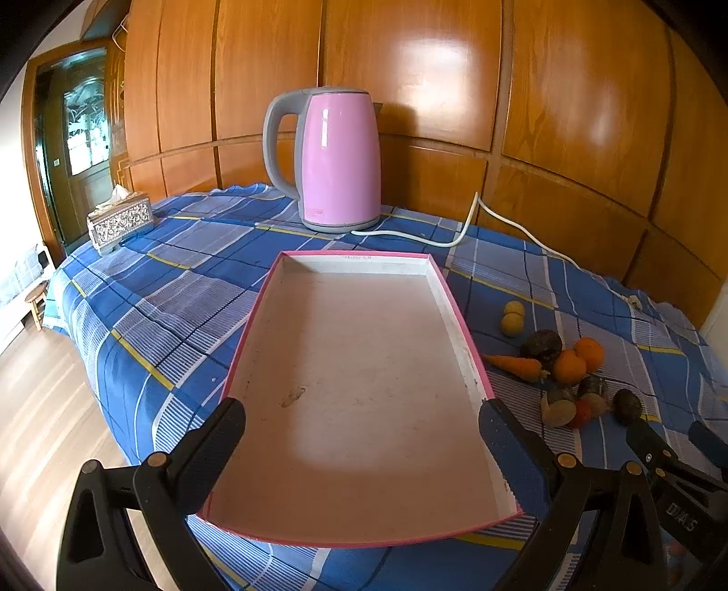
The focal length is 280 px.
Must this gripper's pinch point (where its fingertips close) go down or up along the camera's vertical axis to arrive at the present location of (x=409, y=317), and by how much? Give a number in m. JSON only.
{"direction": "up", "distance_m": 0.034}

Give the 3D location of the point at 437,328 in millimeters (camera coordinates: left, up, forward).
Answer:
(-76, -12, 272)

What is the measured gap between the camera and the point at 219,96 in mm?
541

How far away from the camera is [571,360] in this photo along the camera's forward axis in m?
0.211

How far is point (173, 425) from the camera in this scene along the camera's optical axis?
180mm

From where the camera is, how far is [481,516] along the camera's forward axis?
134 millimetres

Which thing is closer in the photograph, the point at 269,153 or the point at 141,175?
the point at 269,153

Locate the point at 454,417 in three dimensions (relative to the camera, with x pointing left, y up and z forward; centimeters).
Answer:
(-7.1, -7.7, 19.6)

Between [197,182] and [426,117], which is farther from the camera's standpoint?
[197,182]

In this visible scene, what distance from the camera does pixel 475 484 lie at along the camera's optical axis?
15.3cm

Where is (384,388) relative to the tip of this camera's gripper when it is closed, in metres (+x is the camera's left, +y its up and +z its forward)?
(-0.018, -0.022, 0.086)

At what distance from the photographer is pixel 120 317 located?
268mm

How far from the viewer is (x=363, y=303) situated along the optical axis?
30.0 centimetres

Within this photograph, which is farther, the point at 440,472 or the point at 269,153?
the point at 269,153

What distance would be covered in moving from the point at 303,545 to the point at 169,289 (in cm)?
35.4

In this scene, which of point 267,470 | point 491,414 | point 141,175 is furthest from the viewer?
point 141,175

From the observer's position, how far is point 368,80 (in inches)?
16.66

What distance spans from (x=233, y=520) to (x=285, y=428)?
7.9 centimetres

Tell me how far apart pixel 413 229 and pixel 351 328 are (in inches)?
11.02

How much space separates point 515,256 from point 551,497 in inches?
18.30

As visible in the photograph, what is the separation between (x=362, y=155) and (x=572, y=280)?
40.4 cm

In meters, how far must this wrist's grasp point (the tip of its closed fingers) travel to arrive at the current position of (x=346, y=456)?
0.072

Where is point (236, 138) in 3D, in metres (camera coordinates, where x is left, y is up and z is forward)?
(0.356, 0.507, 0.620)

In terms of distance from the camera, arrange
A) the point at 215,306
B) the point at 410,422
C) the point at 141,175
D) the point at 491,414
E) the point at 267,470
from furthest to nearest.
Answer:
the point at 141,175, the point at 215,306, the point at 410,422, the point at 267,470, the point at 491,414

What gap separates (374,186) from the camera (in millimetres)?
427

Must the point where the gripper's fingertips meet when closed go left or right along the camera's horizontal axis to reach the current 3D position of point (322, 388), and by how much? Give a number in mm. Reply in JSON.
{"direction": "left", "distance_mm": 30}

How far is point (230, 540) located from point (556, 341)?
331 millimetres
